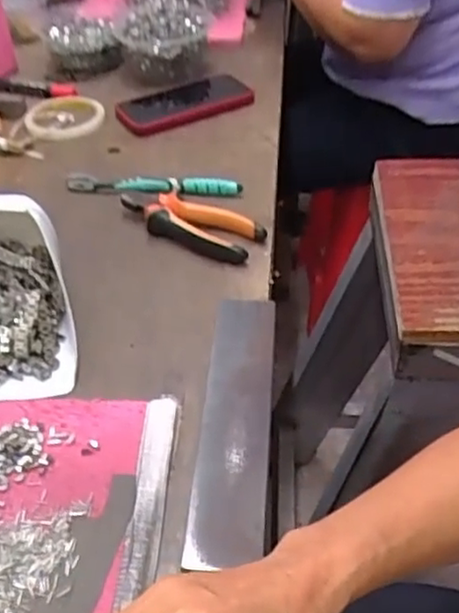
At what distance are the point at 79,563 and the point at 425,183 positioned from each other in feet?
1.93

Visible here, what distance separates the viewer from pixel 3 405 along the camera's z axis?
485mm

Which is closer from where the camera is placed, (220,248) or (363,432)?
(220,248)

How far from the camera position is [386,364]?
42.41 inches

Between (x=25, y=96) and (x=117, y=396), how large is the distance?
1.774ft

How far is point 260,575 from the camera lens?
316mm

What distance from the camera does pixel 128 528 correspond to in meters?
0.41

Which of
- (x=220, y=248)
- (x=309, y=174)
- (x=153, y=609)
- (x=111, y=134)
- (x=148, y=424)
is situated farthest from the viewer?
(x=309, y=174)

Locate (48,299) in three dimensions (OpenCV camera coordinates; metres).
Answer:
(-0.147, -0.004, 0.542)

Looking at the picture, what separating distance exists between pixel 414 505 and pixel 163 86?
722 millimetres

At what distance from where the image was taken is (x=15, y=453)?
44.5cm

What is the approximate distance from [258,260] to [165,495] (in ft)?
0.86

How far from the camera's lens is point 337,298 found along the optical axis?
3.091 ft

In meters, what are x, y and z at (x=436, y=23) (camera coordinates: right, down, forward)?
(0.321, -0.435, 1.087)

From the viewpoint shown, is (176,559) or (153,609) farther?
(176,559)

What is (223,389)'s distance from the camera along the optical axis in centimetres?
49.2

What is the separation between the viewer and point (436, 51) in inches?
43.91

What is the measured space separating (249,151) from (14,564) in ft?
1.78

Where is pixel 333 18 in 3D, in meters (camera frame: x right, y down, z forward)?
(0.170, -0.469, 1.148)

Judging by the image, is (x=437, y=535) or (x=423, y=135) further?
(x=423, y=135)

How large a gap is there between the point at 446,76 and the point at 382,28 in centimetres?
14.8

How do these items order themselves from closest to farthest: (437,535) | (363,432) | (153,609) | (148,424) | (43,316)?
(153,609)
(437,535)
(148,424)
(43,316)
(363,432)

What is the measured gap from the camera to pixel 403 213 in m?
0.74
